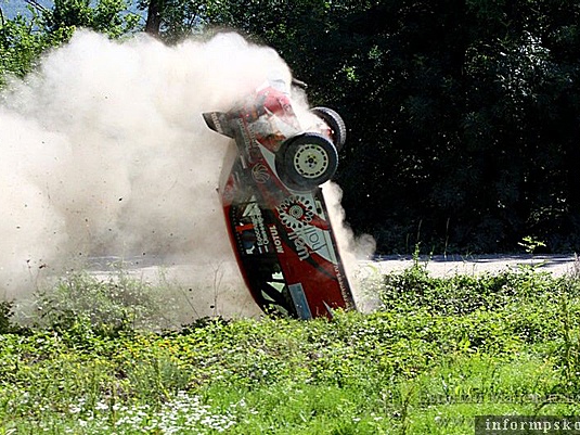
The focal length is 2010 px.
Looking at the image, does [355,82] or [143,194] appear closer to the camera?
[143,194]

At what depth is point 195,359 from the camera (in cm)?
1716

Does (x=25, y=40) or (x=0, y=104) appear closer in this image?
(x=0, y=104)

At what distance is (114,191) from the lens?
80.2 feet

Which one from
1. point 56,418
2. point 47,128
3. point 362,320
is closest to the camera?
point 56,418

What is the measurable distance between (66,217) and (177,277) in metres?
1.79

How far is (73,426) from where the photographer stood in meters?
13.0

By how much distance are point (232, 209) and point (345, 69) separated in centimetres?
2655

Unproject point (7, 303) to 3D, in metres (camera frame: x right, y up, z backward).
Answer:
(-2.95, -0.89, -20.94)

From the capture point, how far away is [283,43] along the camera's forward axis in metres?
50.3

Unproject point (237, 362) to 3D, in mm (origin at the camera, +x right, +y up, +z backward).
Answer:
(-425, -1186, -16378)

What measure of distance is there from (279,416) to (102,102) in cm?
1062

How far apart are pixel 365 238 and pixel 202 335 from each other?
24013 mm

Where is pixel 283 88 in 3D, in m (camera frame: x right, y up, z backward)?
(-0.07, 1.39, -21.53)

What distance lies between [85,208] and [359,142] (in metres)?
25.8

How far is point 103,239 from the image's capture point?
24.9 m

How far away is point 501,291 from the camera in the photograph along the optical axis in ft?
82.1

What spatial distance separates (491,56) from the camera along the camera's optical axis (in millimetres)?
46880

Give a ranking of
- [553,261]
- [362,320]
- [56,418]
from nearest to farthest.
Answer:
[56,418]
[362,320]
[553,261]

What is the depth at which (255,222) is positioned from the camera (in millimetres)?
21581

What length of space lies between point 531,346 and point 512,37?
93.6 feet

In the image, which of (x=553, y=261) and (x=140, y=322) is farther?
(x=553, y=261)

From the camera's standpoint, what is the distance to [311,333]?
18937mm
